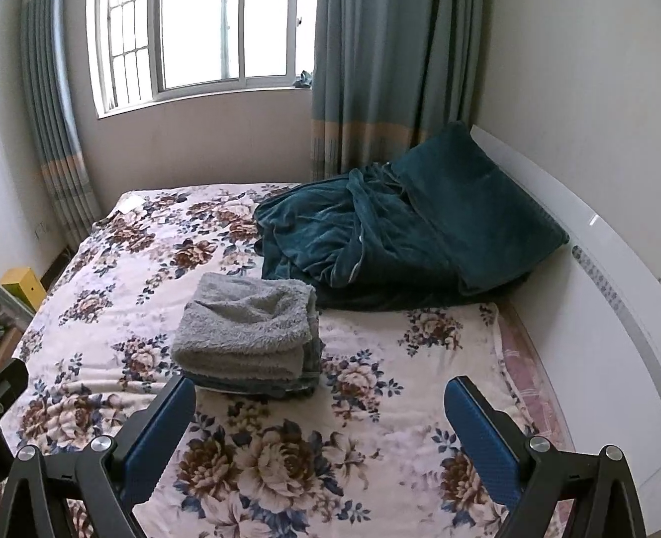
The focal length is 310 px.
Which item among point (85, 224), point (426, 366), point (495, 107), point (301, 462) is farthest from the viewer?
point (85, 224)

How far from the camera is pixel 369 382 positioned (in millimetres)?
751

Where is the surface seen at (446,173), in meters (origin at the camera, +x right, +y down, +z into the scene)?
(0.430, -0.358, 1.049)

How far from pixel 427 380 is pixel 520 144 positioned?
3.503 ft

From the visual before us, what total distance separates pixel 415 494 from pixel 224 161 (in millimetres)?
1804

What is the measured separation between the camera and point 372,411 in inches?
27.02

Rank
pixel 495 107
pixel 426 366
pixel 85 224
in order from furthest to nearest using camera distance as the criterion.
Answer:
pixel 85 224 > pixel 495 107 > pixel 426 366

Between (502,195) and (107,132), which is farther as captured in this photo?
(107,132)

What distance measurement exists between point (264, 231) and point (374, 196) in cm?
42.6

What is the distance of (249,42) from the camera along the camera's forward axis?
136.9 centimetres

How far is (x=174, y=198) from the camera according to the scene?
1425 mm

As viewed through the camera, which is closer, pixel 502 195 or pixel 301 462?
pixel 301 462

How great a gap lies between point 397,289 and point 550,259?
0.570m

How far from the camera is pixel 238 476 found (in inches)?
20.85

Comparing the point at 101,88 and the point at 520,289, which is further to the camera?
the point at 101,88

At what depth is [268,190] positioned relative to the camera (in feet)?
4.876

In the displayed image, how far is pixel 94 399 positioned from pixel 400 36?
194.9 cm

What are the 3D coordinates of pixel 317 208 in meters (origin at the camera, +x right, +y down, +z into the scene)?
(-0.048, -0.220, 1.117)

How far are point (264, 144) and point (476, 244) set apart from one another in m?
1.274

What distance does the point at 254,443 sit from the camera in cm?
60.0

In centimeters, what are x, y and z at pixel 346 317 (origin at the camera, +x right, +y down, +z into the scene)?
(4.8, 14.5, 91.3)

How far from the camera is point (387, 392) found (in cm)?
72.9

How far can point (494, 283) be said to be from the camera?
2.877 feet
